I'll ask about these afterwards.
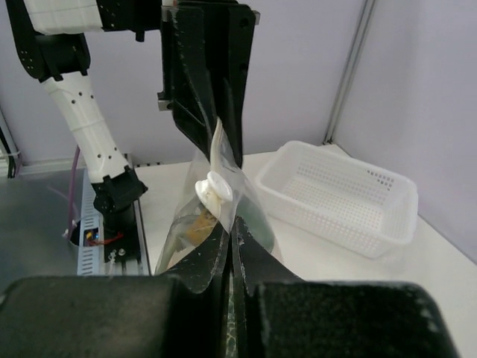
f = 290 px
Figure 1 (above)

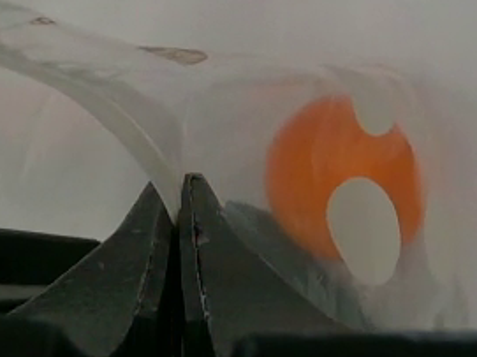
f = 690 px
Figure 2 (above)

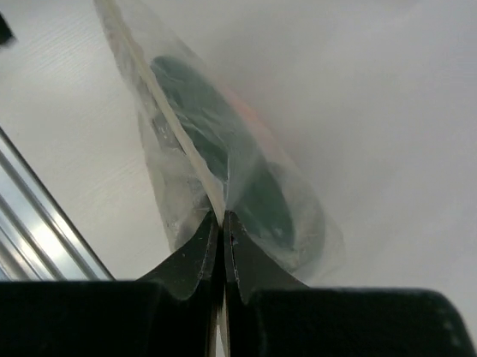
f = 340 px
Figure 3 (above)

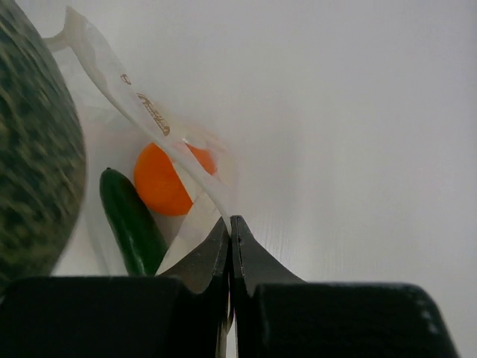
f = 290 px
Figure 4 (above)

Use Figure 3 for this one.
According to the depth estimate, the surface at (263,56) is 40.7 centimeters from the camera.
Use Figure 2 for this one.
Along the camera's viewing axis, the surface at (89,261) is 9.8 centimeters out.
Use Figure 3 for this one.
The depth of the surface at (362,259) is 42.8 centimeters.
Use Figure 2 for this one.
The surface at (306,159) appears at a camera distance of 32.5 centimeters.
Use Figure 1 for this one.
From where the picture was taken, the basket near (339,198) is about 80.7 centimeters away.
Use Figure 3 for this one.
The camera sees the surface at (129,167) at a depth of 39.2 centimeters.
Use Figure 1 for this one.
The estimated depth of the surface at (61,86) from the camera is 47.5 centimeters.
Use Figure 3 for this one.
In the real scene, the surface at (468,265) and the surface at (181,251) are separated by 47.9 centimeters, point to point.
